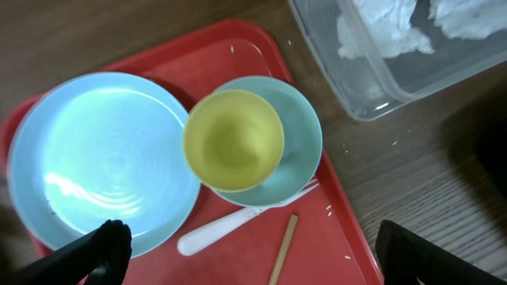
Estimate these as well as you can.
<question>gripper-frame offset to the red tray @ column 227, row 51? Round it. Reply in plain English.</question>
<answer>Looks like 1 inch to the left, 2 inches up and 9 inches forward.</answer>
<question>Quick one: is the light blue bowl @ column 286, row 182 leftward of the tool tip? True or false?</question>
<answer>false</answer>
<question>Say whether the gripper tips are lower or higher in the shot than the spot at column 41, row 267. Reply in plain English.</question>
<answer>In the shot, the gripper tips appear higher than the spot at column 41, row 267.</answer>
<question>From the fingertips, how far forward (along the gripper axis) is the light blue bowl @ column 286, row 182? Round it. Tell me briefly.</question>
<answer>Roughly 5 inches.</answer>
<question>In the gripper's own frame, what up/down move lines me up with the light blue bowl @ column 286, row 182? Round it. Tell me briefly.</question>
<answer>Shift 3 inches down.</answer>
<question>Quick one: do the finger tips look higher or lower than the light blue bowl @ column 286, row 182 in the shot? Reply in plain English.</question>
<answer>The finger tips are lower in the shot.</answer>
